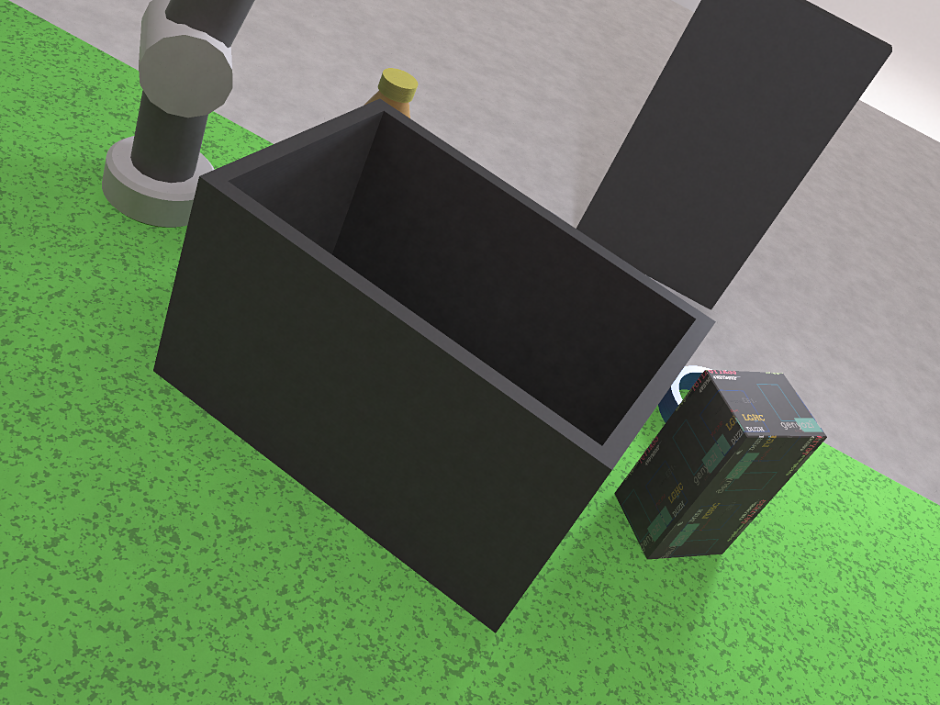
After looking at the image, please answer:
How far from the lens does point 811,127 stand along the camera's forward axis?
8.338ft

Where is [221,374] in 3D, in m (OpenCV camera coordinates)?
(-0.167, 0.015, 0.667)

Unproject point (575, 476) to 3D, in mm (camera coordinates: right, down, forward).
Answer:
(59, 70, 558)

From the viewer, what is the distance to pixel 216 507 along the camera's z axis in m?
0.639

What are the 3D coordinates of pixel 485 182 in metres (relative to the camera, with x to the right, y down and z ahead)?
(0.011, -0.124, 0.724)

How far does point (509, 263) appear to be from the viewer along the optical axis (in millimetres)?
745

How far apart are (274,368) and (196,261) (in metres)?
0.084

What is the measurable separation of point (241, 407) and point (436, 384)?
16.5 centimetres

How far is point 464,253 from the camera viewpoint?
2.496 ft

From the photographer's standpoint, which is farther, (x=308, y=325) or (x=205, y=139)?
(x=205, y=139)

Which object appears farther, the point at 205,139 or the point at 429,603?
the point at 205,139

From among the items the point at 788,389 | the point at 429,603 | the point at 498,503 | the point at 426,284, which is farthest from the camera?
the point at 426,284

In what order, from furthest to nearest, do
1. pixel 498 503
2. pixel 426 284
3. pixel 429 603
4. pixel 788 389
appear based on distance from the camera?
pixel 426 284
pixel 788 389
pixel 429 603
pixel 498 503

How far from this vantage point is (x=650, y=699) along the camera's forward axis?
0.656 m

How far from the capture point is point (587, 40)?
13.516 feet

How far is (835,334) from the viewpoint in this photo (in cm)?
309.2

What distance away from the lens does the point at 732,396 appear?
2.251 ft

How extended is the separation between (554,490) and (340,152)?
11.97 inches

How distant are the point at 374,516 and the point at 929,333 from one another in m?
3.133

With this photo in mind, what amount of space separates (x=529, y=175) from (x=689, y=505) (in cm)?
248.1

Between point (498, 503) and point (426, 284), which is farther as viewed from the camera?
point (426, 284)

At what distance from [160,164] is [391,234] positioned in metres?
0.193

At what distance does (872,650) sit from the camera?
76.7 centimetres
